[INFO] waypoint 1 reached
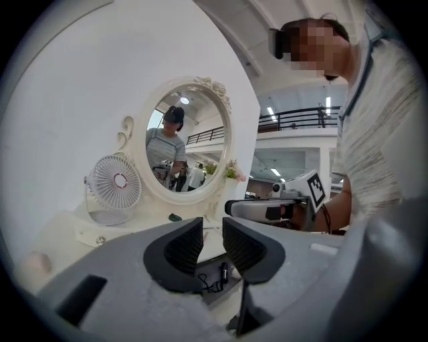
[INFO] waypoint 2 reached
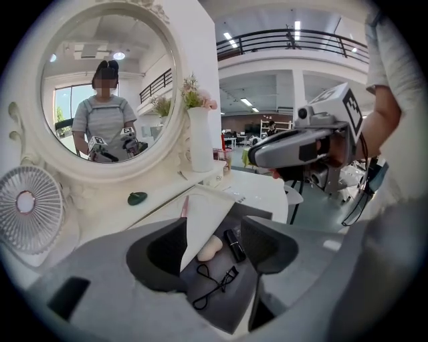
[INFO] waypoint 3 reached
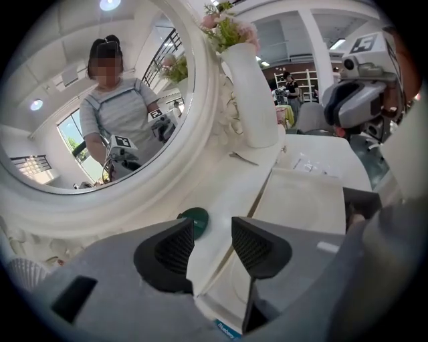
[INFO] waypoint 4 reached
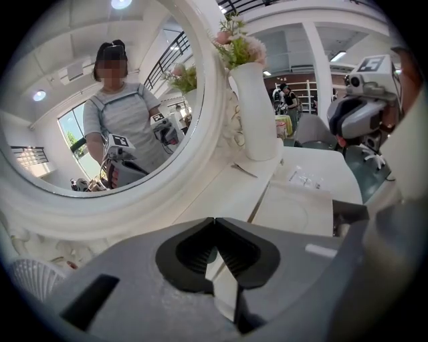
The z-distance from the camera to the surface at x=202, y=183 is 9.2 in.
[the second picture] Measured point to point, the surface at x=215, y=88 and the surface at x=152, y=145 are 23.1 in apart.
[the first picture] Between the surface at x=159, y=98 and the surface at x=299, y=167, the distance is 192.1 in.
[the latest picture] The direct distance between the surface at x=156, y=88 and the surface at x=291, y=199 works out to 199.2 in.
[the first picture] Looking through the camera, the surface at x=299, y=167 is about 135.8 in away.
